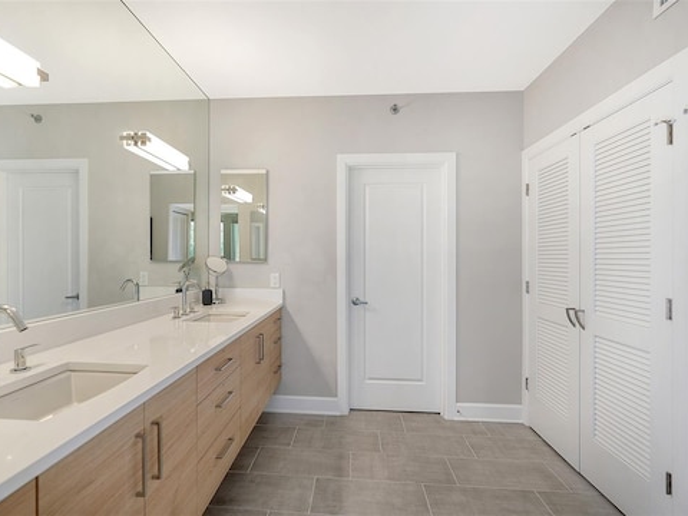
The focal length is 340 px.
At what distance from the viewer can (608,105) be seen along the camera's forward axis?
190 centimetres

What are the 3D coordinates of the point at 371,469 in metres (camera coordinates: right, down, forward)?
(0.16, 1.27, 2.08)

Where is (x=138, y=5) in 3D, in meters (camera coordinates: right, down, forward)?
(-1.09, -1.33, 1.75)

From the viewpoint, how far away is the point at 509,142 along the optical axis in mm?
2793

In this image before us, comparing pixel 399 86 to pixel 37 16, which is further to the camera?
pixel 399 86

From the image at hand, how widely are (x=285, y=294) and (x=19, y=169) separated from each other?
1875 mm

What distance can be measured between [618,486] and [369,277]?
1.89m

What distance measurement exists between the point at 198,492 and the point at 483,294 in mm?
2308

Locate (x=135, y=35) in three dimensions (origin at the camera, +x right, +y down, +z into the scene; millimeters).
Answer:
(-1173, -1246, 1858)

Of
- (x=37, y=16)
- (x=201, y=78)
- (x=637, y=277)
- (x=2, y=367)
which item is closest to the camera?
(x=2, y=367)

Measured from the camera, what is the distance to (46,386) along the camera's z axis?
3.49ft

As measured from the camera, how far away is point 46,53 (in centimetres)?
131

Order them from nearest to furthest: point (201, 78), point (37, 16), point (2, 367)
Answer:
1. point (2, 367)
2. point (37, 16)
3. point (201, 78)

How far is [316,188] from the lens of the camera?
110 inches

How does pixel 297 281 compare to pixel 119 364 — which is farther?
pixel 297 281

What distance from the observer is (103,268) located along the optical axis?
5.36 feet

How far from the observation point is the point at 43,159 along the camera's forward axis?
1274 millimetres

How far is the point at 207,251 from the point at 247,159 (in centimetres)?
83

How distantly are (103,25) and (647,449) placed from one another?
331 cm

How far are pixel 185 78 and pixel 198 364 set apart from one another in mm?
2085

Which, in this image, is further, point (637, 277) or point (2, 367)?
point (637, 277)

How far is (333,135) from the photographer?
2812 mm

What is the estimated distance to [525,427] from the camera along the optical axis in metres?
2.69
